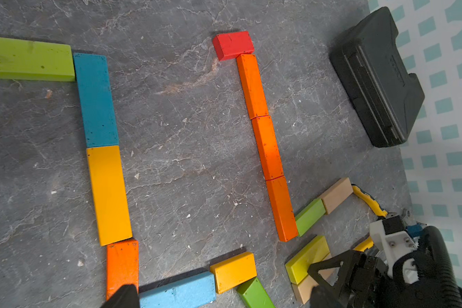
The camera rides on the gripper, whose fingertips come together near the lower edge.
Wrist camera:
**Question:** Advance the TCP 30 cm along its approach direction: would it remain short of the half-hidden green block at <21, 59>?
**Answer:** No.

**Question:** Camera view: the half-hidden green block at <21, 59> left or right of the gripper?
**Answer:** Hmm, left.

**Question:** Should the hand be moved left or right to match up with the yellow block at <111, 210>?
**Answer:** For the yellow block at <111, 210>, it's left.

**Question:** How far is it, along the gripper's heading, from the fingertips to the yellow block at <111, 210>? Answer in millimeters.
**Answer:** 125 mm along the approach axis.

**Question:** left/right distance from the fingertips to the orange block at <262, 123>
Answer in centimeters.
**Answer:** Should be 6.0 cm right.

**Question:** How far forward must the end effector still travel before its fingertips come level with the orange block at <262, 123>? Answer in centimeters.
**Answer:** About 27.5 cm, forward only.

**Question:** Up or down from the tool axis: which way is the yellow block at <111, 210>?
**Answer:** You'd move down.

